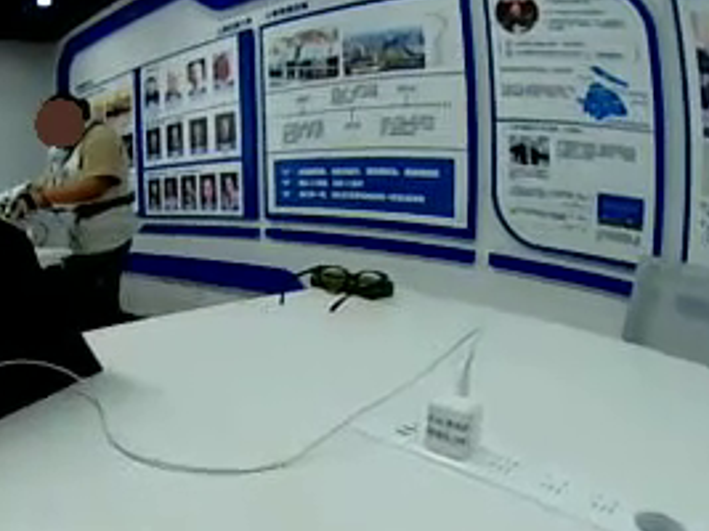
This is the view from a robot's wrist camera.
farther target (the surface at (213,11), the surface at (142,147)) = surface at (142,147)
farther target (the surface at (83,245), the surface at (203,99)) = surface at (203,99)
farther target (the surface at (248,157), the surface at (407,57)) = surface at (248,157)
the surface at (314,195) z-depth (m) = 2.8
